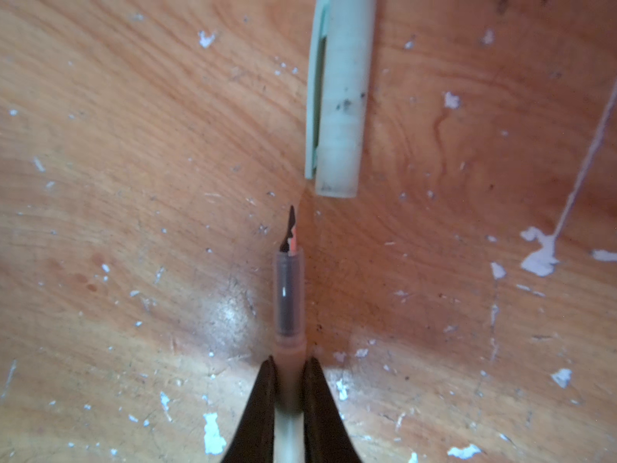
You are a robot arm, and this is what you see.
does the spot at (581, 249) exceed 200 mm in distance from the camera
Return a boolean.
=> false
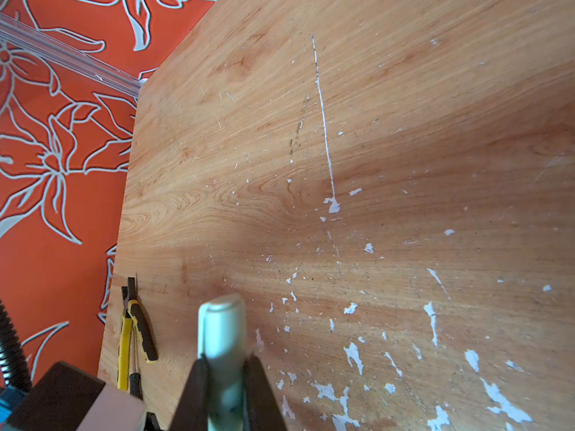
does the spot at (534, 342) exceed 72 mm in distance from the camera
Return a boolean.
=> true
